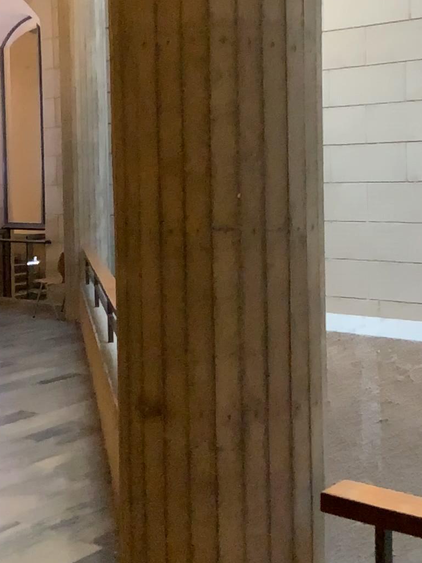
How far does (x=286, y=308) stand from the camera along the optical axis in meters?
2.06

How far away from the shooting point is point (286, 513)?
7.02ft

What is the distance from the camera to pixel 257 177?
1.98m

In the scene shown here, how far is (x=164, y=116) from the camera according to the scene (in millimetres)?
1994

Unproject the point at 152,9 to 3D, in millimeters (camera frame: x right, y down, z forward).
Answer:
(-139, -631, 1979)

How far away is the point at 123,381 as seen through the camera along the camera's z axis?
2.14 metres

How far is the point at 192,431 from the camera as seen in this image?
2053mm

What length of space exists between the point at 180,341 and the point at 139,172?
404mm

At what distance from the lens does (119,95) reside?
2.06 metres

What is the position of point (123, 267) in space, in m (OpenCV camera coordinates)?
(-0.21, -0.04, 2.12)

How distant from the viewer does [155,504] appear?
213 cm

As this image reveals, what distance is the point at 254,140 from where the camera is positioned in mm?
1972

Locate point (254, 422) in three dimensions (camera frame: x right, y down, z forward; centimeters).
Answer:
(10, 33, 205)
